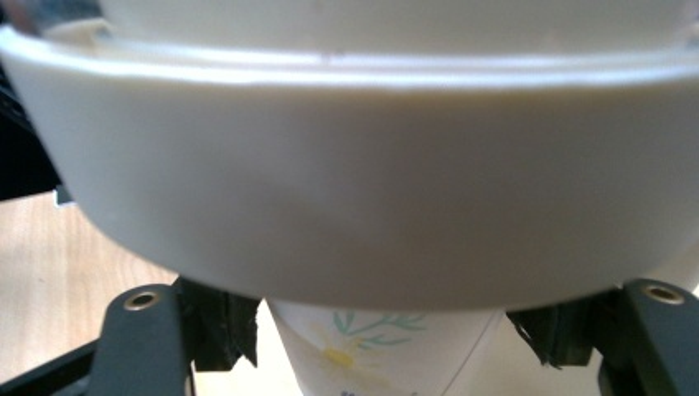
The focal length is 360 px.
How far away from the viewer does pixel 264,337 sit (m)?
0.227m
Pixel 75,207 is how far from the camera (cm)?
35.7cm
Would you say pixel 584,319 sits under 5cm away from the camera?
no
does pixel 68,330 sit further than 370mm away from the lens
no
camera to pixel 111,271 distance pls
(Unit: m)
0.276m
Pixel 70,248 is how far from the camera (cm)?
30.1cm
